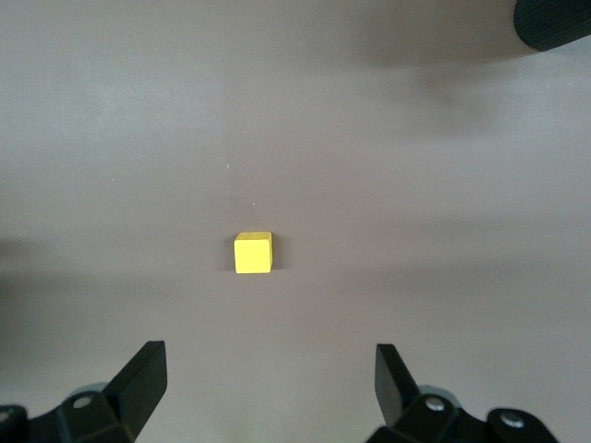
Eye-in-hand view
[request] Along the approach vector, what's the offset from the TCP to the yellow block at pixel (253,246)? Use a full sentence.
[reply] Ignoring sideways offset, the yellow block at pixel (253,246) is ahead of the fingertips along the gripper's axis by 13.4in.
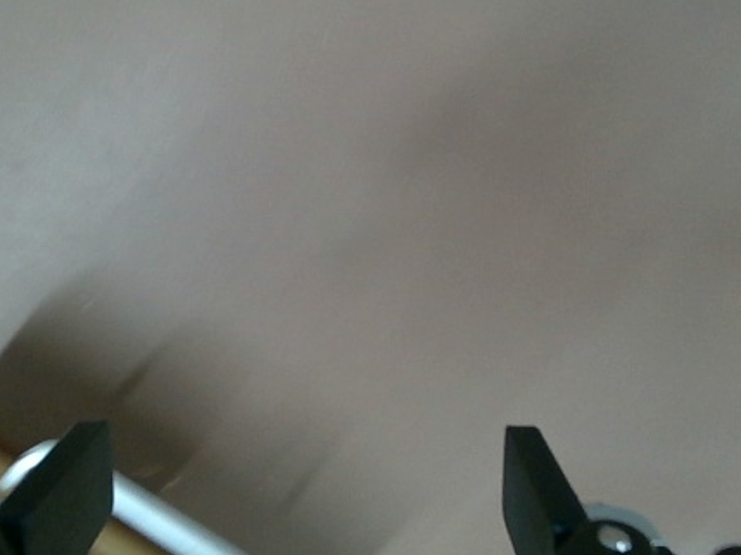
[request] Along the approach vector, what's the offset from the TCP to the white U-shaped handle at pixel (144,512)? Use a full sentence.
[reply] Ignoring sideways offset, the white U-shaped handle at pixel (144,512) is ahead of the fingertips along the gripper's axis by 8.7in.
